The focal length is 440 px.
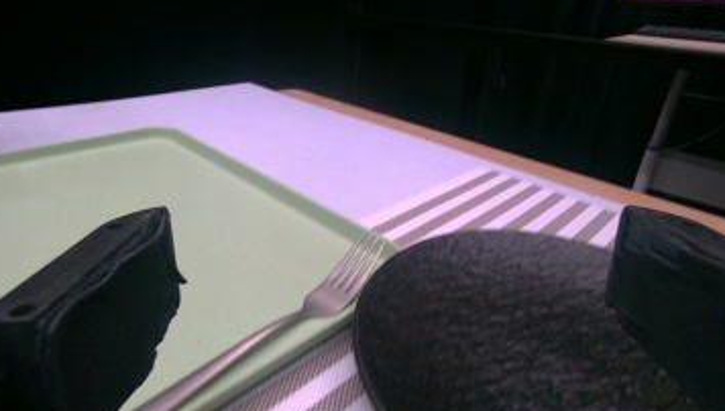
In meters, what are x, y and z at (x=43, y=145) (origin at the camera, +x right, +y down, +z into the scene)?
(-0.316, -0.060, 0.426)

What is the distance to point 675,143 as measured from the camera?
5.206 feet

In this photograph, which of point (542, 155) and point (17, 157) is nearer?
point (17, 157)

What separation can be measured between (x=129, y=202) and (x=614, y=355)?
348 mm

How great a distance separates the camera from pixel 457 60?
1620mm

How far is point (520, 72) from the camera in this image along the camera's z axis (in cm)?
187.1

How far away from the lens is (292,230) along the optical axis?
1.083ft

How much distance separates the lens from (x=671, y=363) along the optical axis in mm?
75

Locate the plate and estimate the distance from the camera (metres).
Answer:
(512, 346), 0.230 metres

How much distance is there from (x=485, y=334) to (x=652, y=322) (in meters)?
0.17

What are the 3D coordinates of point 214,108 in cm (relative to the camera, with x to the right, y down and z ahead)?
(-21.1, -13.9, 62.4)

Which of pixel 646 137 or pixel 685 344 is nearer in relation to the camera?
pixel 685 344

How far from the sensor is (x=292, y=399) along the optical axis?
0.20 m

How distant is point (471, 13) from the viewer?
1.77 m

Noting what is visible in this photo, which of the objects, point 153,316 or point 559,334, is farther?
point 559,334

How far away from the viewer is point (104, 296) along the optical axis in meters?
0.06

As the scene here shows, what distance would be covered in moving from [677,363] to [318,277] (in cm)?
22.5

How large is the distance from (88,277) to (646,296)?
0.09 metres

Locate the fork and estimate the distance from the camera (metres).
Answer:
(326, 298), 0.264 metres
